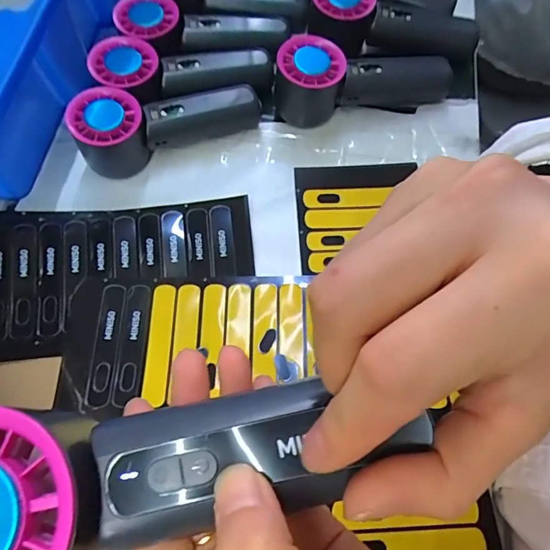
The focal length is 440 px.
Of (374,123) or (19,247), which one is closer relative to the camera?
(19,247)

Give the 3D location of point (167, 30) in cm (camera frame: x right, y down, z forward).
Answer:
(-9.5, -21.6, 39.1)

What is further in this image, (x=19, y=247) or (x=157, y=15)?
(x=157, y=15)

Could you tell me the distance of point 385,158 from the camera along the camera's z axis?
38.7cm

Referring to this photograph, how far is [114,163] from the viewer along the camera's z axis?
380 millimetres

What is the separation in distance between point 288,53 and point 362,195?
0.13 metres

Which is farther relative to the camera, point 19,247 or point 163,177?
point 163,177

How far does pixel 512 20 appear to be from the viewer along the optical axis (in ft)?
2.09

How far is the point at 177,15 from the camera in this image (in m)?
0.40

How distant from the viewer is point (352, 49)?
0.44 meters

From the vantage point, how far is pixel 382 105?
1.328ft

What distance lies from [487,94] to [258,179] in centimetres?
48.3

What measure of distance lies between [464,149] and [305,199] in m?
0.15

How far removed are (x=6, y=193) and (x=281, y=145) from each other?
244mm

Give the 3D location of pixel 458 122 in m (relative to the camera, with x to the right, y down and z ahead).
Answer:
(0.169, -0.140, 0.407)

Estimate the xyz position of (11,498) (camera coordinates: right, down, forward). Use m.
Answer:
(-0.074, 0.063, 0.125)

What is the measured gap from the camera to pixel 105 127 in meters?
0.35

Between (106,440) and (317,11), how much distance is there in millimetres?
387

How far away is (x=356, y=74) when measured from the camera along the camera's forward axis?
0.38 m

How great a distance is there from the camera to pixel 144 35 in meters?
0.39

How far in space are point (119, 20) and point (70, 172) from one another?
14.2 cm
